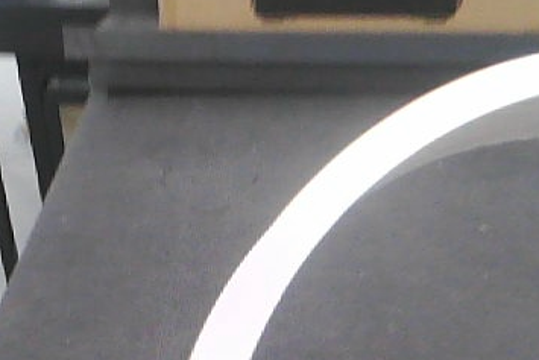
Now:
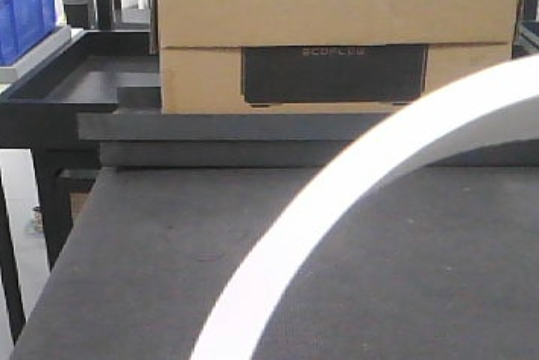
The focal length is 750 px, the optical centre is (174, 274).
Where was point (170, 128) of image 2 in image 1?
[168, 48]
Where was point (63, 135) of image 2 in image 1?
[48, 45]
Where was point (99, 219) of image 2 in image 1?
[89, 157]
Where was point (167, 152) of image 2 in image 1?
[166, 76]
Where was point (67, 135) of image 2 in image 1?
[52, 49]
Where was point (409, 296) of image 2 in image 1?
[438, 263]
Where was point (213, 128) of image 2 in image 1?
[218, 49]
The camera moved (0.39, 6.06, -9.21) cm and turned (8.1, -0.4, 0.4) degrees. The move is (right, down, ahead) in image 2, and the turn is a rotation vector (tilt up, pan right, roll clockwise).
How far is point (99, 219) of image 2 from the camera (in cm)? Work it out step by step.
In image 1: (89, 157)
Lens distortion: small
Corrected for the turn = (89, 157) rotated by (-8.1, 0.4, -0.4) degrees = (95, 265)
Parallax in y = 265 - 219 = 46 px
Pixels from centre = 265 - 274 = -9 px
Depth = (focal length * move down - pixels from centre * move ahead) / parallax = (750 * 6.06 - (-9) * (-9.21)) / 46 = (4545 - 82.89) / 46 = 4462.11 / 46 = 97.0 cm
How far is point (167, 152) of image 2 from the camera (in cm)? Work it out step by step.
In image 1: (166, 76)
Lens distortion: small
Corrected for the turn = (166, 76) rotated by (-8.1, 0.4, -0.4) degrees = (170, 186)
Parallax in y = 186 - 152 = 34 px
Pixels from centre = 186 - 274 = -88 px
Depth = (focal length * move down - pixels from centre * move ahead) / parallax = (750 * 6.06 - (-88) * (-9.21)) / 34 = (4545 - 810.48) / 34 = 3734.52 / 34 = 109.8 cm
